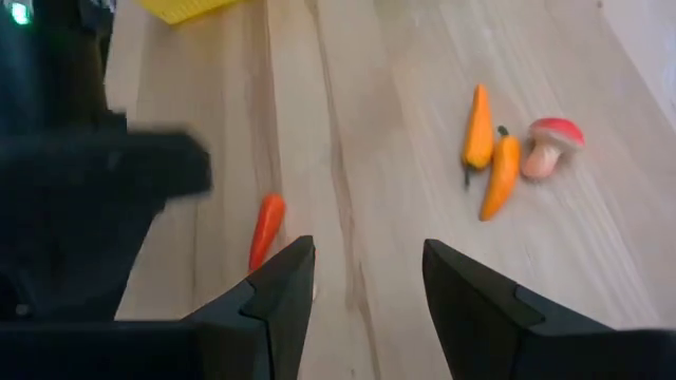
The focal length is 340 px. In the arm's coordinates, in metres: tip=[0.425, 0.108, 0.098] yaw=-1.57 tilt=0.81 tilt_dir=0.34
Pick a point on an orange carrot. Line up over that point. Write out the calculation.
Orange carrot: at (273, 207)
Going straight down, the gripper lands at: (415, 287)
Gap right in the image ≈ -0.088 m
Gap up in the image ≈ 0.053 m
Image right, in the arm's axes = (cos(yaw), sin(yaw)) = (cos(-1.57), sin(-1.57)) = (0.001, -1.000)
Image up, in the arm's axes = (-sin(yaw), cos(yaw)) = (1.000, 0.001)
Move = gap right × image right + gap up × image up = -0.088 × (0.001, -1.000) + 0.053 × (1.000, 0.001) = (0.053, 0.088) m
New position = tip + move = (0.425, 0.108) + (0.053, 0.088) = (0.478, 0.196) m
Length of the move = √(0.053² + 0.088²) = 0.103 m
Lined up before the move (within 0.02 m)? 0.103 ≥ 0.02, so no
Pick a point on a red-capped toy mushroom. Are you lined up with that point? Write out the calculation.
Red-capped toy mushroom: at (557, 136)
Going straight down, the gripper lands at: (415, 287)
Gap right in the image ≈ 0.083 m
Gap up in the image ≈ 0.072 m
Image right, in the arm's axes = (cos(yaw), sin(yaw)) = (cos(-1.57), sin(-1.57)) = (0.001, -1.000)
Image up, in the arm's axes = (-sin(yaw), cos(yaw)) = (1.000, 0.001)
Move = gap right × image right + gap up × image up = 0.083 × (0.001, -1.000) + 0.072 × (1.000, 0.001) = (0.072, -0.083) m
New position = tip + move = (0.425, 0.108) + (0.072, -0.083) = (0.497, 0.025) m
Length of the move = √(0.072² + (-0.083)²) = 0.110 m
Lined up (within 0.02 m)? 0.110 ≥ 0.02, so no
